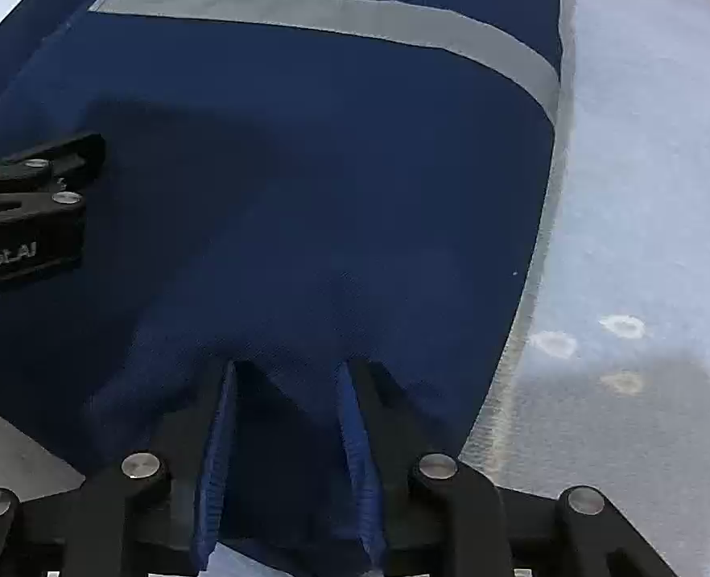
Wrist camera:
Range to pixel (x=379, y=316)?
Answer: 5.1 inches
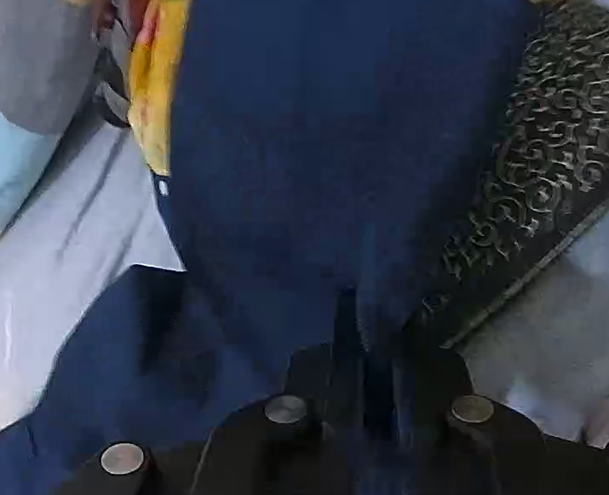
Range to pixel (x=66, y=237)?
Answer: 14.9 inches
